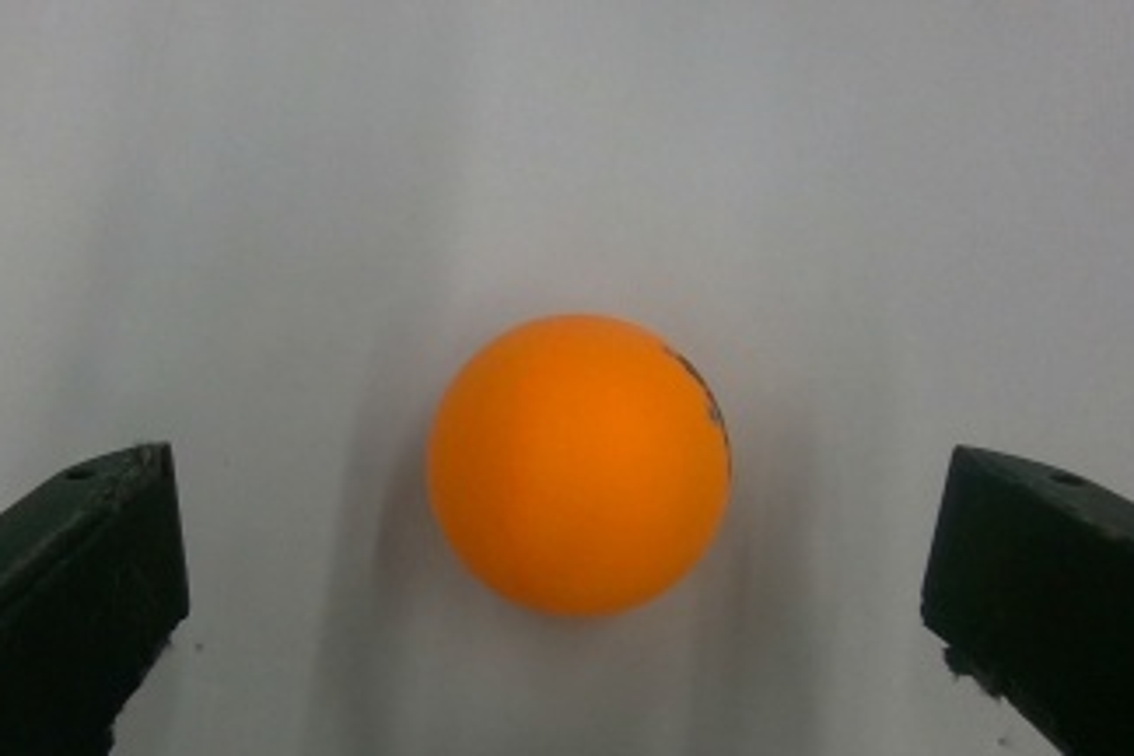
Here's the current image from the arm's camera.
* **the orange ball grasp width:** 4 cm
